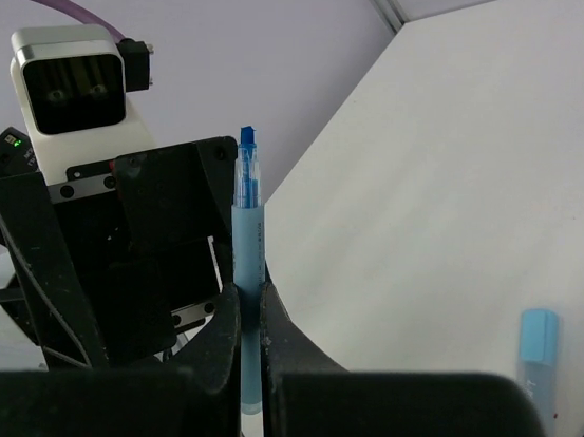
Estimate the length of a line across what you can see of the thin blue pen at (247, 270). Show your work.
Physical span ≈ 1.0 cm
Opposite edges: (234, 271), (265, 270)
Span in the image = √((265 − 234)² + (271 − 270)²) = 31 px
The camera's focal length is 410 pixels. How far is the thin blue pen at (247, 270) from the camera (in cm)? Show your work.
Distance from the camera = focal length × physical span ÷ span in the image = 410 × 1.0 ÷ 31 = 13.2 cm
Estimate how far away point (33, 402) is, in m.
0.033
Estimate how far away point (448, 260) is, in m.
0.415
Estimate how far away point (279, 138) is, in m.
0.801
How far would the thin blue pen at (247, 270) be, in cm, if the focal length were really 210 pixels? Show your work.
Distance from the camera = focal length × physical span ÷ span in the image = 210 × 1.0 ÷ 31 = 6.8 cm
